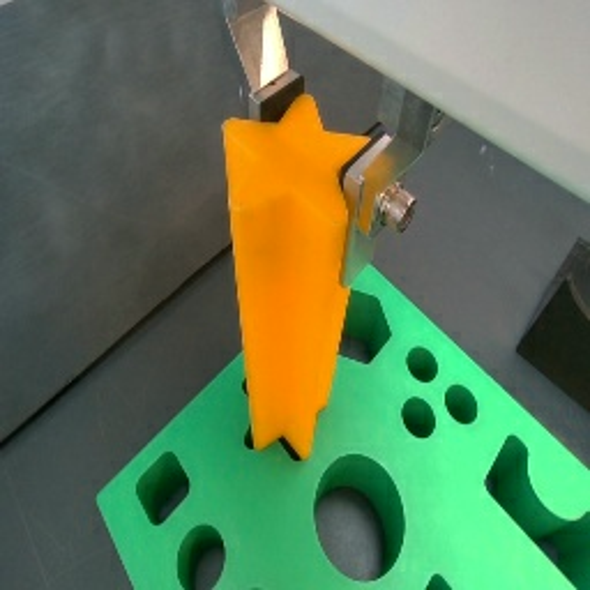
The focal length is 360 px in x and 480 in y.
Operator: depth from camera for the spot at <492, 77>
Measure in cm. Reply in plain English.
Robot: I'd say 6.4 cm.
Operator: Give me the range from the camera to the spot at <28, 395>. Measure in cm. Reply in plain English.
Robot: About 28.4 cm.
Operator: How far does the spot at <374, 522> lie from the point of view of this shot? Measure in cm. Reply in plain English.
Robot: Maybe 25.4 cm.
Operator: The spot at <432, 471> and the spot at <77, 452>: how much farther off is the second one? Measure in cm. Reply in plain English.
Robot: Approximately 5.4 cm.
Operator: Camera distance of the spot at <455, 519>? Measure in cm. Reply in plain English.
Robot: That's 21.2 cm.
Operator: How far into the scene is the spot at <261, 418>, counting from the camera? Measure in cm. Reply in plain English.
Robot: I'd say 19.6 cm.
